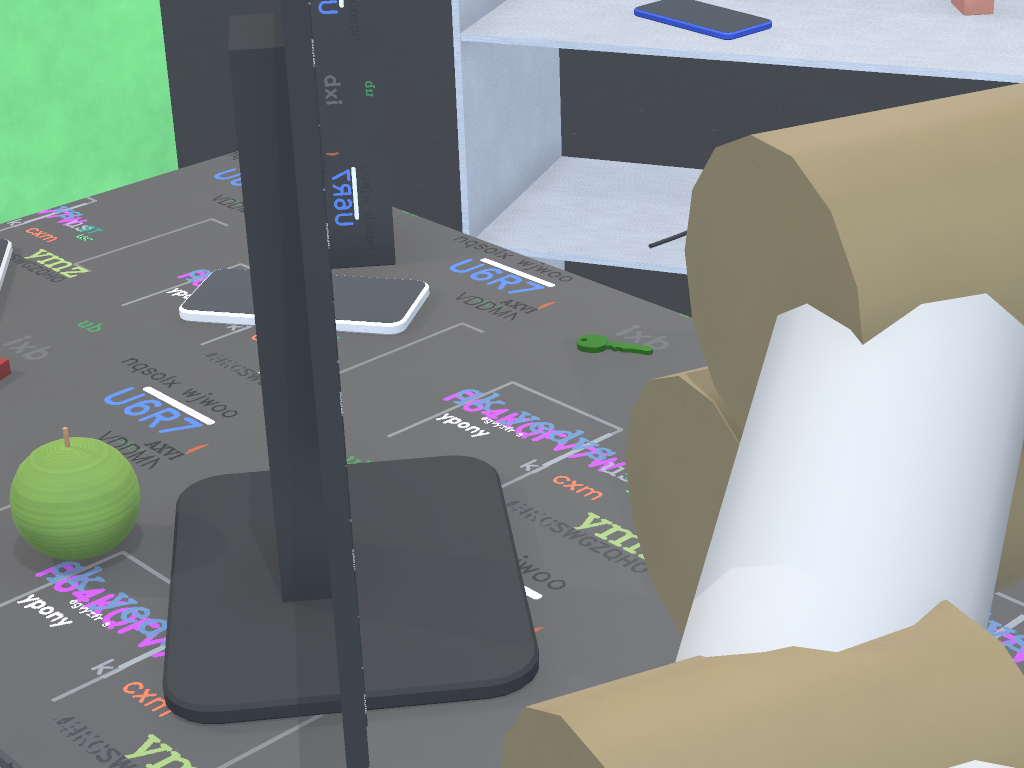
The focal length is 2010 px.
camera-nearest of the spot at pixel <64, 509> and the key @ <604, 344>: the spot at pixel <64, 509>
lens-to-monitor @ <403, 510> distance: 41 inches
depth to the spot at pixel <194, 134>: 141 inches
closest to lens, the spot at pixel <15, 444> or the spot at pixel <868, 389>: the spot at pixel <868, 389>
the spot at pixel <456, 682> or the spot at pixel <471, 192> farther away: the spot at pixel <471, 192>
